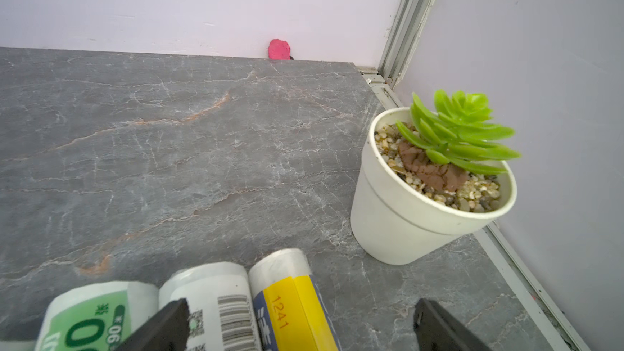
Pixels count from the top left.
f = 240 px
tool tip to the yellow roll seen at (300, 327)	3.2 cm.
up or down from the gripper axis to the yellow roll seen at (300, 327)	Down.
